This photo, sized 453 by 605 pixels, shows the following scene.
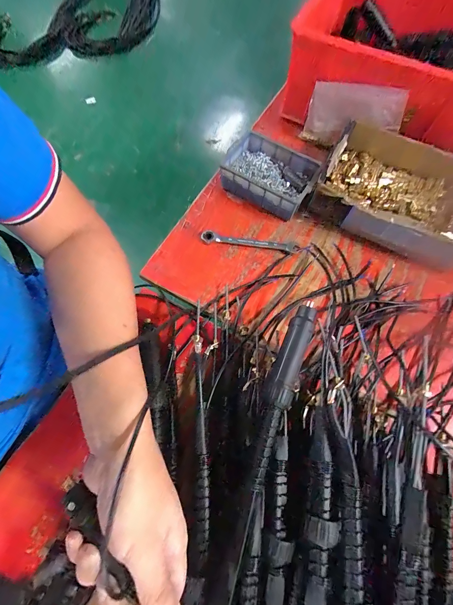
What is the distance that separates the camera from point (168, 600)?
0.680ft

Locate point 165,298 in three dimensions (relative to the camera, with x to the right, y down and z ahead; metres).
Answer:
(-0.090, -0.006, 0.426)

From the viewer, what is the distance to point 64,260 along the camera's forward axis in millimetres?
314

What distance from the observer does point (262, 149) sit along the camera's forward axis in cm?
49.6

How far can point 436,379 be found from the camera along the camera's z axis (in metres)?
0.387

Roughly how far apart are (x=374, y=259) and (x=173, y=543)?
0.436 meters

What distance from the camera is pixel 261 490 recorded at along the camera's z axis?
0.279 meters

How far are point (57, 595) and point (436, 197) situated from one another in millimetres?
720

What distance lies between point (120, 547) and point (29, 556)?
17.2 cm

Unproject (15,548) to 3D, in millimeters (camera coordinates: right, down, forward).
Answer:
(-215, 252, 294)

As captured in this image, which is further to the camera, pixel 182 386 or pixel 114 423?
pixel 182 386

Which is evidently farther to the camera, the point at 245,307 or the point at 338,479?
the point at 245,307

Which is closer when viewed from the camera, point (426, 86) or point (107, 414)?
point (107, 414)

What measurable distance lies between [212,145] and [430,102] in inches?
62.86

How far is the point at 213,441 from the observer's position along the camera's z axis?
336 millimetres

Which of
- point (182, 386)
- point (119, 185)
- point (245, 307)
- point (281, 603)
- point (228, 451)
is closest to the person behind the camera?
point (281, 603)

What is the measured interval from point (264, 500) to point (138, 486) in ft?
0.417

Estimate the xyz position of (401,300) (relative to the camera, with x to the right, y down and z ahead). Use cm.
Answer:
(25.9, -0.3, 42.4)

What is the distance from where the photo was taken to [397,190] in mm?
488

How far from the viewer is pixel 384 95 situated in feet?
1.545

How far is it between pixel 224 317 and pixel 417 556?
0.310m

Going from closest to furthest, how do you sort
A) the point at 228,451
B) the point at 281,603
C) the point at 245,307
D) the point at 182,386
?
the point at 281,603, the point at 228,451, the point at 182,386, the point at 245,307

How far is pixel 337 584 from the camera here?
231mm
